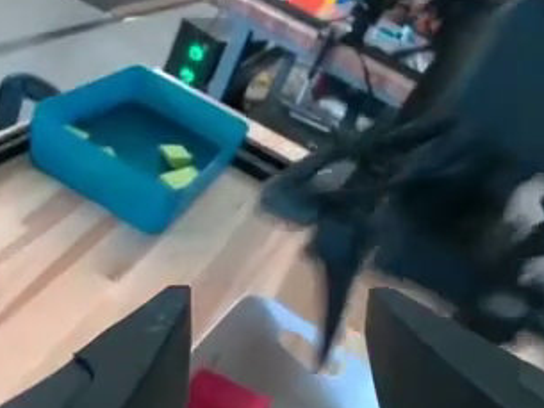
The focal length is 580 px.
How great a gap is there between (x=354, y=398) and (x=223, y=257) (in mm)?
231

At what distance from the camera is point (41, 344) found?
17.32 inches

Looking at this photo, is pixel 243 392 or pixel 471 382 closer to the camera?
pixel 471 382

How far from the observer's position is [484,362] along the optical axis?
0.077 m

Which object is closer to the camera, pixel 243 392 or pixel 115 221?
pixel 243 392

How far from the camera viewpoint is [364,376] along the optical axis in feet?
1.507

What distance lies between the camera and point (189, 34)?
6.639ft

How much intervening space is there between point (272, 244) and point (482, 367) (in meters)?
0.625

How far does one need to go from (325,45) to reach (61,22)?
2077 millimetres

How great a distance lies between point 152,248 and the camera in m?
0.594

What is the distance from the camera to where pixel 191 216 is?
672 millimetres

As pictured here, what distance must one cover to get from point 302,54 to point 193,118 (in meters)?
1.013

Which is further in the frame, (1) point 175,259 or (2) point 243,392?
(1) point 175,259

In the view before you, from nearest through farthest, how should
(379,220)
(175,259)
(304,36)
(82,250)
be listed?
(379,220), (82,250), (175,259), (304,36)

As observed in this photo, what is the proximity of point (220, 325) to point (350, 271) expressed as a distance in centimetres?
16.7

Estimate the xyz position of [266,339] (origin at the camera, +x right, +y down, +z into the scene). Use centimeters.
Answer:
(-0.5, 11.3, 48.2)

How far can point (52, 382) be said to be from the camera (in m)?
0.066

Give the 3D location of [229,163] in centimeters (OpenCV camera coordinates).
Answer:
(-6.1, -5.6, 80.0)

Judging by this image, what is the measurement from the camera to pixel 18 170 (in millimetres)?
605

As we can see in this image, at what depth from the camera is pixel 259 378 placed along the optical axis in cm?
49.6

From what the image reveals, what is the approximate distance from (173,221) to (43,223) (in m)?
0.147

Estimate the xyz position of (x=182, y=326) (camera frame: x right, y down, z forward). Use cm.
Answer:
(-1.4, 1.9, 8.8)

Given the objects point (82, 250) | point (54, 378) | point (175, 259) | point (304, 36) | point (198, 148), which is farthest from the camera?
point (304, 36)
